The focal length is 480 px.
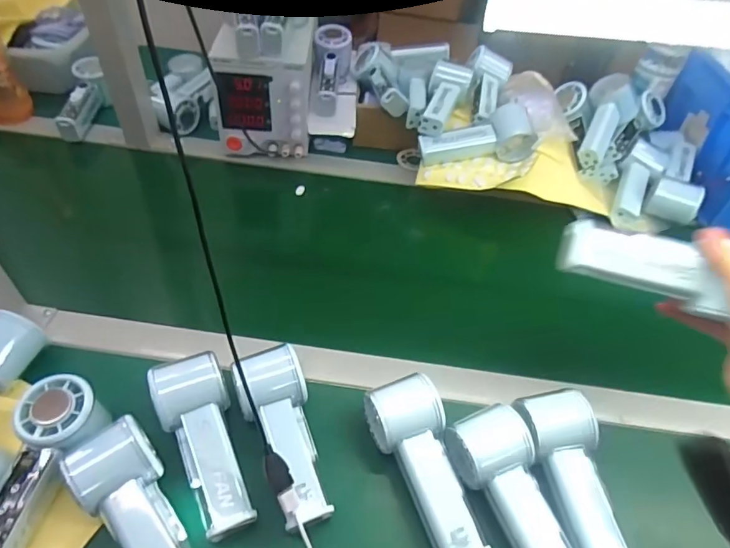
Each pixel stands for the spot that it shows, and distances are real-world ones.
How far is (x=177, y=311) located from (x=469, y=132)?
2.069ft

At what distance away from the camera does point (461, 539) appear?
37.2 cm

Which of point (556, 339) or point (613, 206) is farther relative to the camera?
point (613, 206)

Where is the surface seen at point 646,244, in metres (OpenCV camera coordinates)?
(0.216, -0.023, 0.370)

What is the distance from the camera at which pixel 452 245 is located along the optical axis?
0.66 metres

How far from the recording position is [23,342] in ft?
1.53

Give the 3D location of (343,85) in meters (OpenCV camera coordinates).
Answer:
(-0.035, -0.305, 0.782)

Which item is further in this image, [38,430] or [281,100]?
[281,100]

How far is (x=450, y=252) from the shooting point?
0.66 m

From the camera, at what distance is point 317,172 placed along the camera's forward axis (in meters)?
0.72

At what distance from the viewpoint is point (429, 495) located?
0.39 meters

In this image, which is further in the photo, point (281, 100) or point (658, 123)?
point (658, 123)

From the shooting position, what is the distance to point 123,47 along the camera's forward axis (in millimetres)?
632

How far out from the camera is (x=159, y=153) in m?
0.76

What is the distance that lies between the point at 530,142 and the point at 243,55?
0.39 meters

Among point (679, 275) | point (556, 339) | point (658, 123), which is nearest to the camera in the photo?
point (679, 275)

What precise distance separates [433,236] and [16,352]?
488 mm

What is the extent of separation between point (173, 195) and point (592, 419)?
2.315 feet

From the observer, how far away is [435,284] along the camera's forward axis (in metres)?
0.66

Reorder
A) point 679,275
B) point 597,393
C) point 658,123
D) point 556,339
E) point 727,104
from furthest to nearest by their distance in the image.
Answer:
point 658,123
point 727,104
point 556,339
point 597,393
point 679,275

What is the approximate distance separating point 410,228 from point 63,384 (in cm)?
44.0

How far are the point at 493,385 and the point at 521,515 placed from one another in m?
0.12

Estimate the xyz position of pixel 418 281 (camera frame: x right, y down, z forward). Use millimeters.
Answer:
(73, 10, 660)
